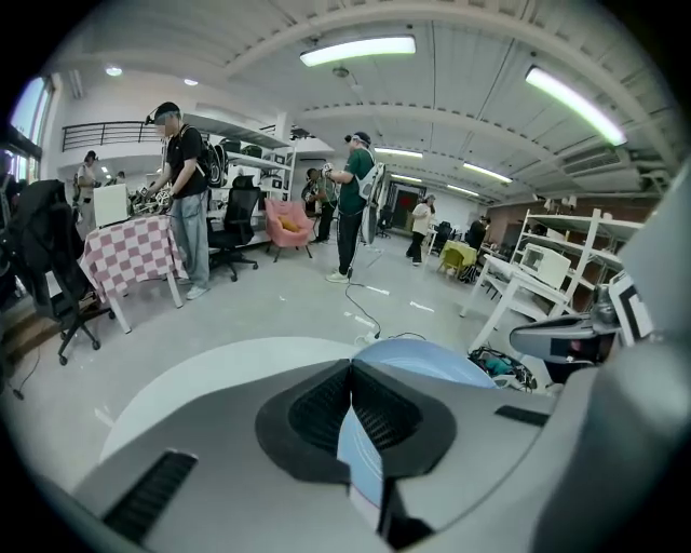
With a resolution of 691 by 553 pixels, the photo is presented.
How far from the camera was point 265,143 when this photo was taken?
2087mm

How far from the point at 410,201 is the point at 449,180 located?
5.072ft

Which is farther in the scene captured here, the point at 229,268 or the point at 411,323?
the point at 229,268

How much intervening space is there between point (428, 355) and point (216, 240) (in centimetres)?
195.5

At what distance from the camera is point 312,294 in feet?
5.31

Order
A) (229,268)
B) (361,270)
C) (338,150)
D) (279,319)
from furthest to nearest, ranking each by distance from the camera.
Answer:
(338,150) → (361,270) → (229,268) → (279,319)

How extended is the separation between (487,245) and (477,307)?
12.930ft

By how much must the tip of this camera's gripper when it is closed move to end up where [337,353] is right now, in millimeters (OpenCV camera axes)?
(-27, 74, 156)

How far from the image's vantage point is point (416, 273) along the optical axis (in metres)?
2.76

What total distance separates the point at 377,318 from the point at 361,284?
0.64 meters

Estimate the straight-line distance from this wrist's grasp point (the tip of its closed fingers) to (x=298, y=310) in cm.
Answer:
133.9

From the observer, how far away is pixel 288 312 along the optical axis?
4.283 ft

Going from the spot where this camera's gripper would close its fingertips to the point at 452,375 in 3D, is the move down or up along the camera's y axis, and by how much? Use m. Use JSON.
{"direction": "down", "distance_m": 0.107}

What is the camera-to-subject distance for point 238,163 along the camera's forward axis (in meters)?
1.96

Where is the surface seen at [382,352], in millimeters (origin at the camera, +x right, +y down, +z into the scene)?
(57, 122, 256)

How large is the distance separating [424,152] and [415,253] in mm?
2815

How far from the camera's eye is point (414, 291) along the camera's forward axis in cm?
211.8

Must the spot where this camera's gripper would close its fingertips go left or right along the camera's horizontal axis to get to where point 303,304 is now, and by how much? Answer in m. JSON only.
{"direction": "left", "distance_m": 0.415}

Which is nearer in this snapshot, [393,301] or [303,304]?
[303,304]

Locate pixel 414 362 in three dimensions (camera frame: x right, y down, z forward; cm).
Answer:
(11.4, 14.4, 25.6)

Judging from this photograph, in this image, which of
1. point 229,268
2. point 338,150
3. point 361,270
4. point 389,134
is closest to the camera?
point 229,268

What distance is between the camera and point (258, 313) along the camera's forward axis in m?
1.21

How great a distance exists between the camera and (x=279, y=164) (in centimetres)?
222.0

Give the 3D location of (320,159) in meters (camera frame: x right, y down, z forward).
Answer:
(-0.979, -4.187, 4.860)

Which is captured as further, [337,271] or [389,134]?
[389,134]

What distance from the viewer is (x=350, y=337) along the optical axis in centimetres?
119.1

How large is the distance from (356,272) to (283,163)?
227.8 cm
